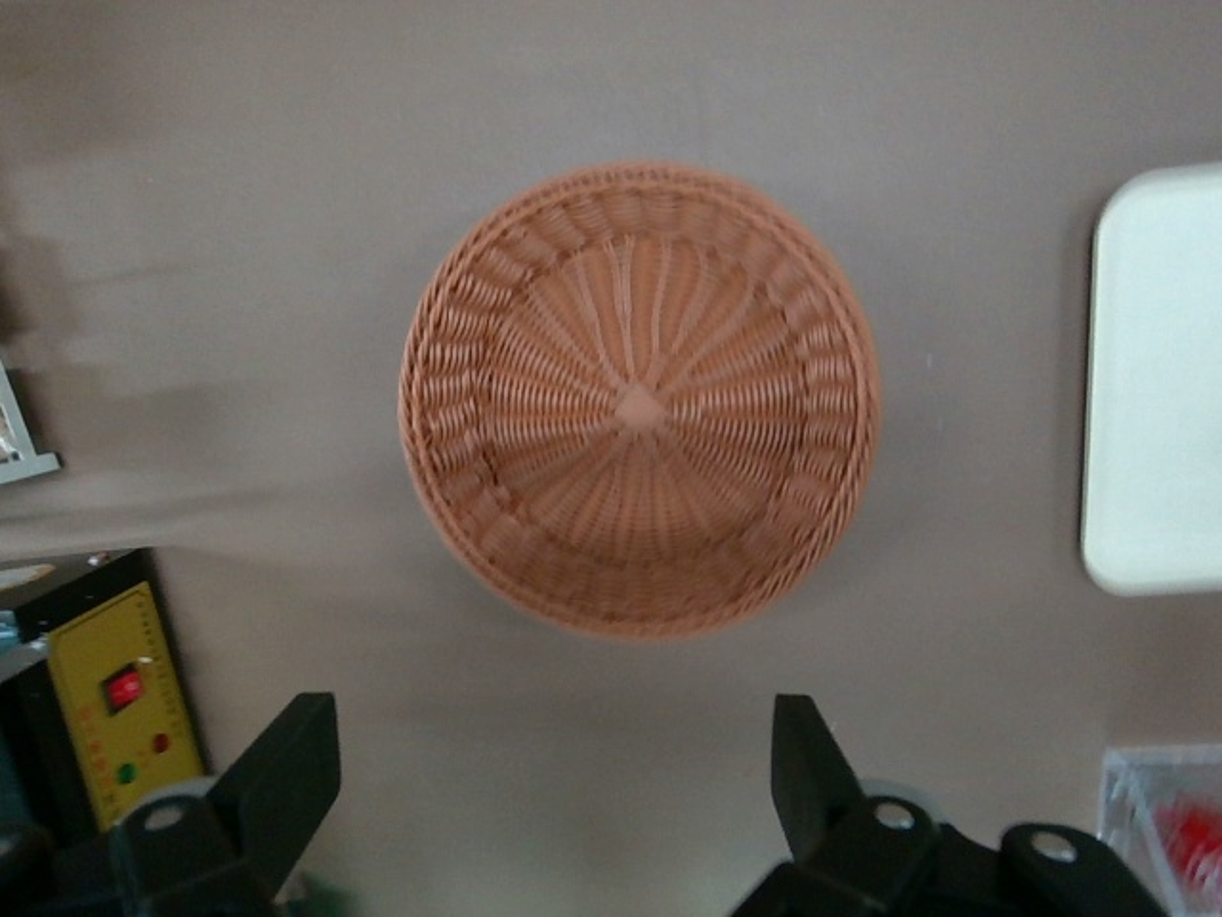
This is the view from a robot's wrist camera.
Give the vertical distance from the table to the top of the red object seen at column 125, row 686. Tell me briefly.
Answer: It reaches 0.08 metres.
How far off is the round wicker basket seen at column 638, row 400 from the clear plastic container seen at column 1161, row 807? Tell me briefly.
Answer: That's roughly 0.45 metres.
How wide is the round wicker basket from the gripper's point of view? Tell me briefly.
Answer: I'd put it at 0.29 metres.
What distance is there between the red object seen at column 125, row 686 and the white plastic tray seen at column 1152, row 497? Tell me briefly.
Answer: Around 0.72 metres.
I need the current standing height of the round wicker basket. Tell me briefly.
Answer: Its top is 0.06 metres up.
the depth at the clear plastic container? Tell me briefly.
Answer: It's about 0.51 metres away.
